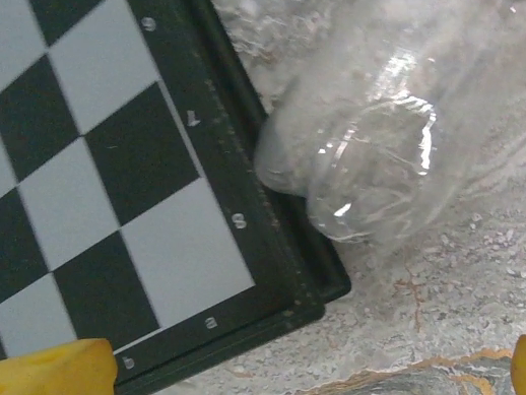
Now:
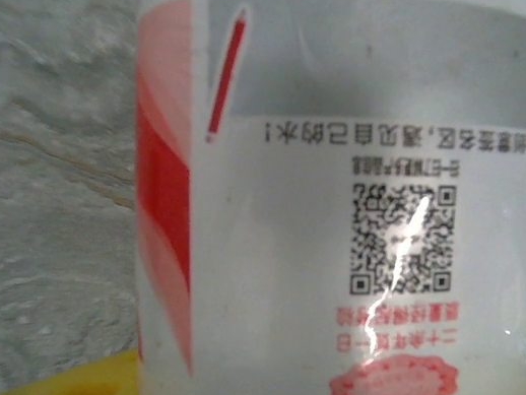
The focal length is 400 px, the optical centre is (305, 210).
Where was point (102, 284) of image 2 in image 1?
out of view
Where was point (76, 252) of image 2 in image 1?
out of view
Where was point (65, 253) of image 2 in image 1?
out of view
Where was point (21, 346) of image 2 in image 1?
out of view
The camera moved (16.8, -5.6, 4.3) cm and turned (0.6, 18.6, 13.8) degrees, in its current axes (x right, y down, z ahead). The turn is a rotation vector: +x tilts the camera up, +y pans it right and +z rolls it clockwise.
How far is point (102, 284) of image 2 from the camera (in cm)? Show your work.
In image 1: out of view, so can't triangulate
Estimated depth ≈ 11.3 cm
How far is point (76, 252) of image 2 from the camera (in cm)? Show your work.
In image 1: out of view, so can't triangulate
Estimated depth ≈ 11.3 cm
